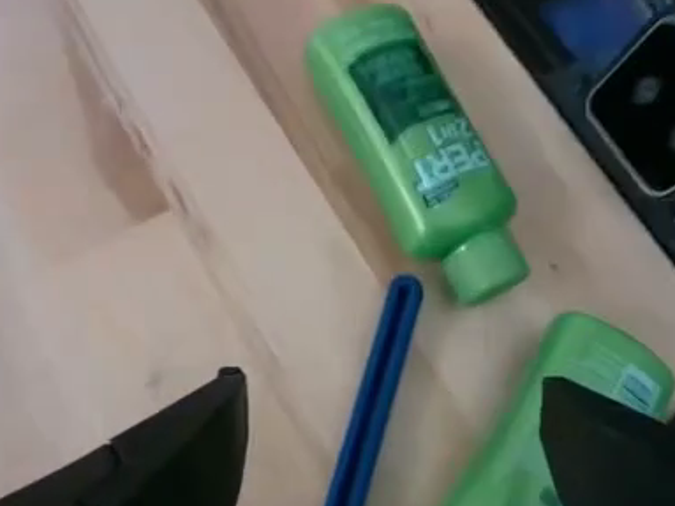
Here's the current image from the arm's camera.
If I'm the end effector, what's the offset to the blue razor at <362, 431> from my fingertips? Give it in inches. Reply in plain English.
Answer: Approximately 0.2 in to the left, 1.2 in down and 1.6 in forward.
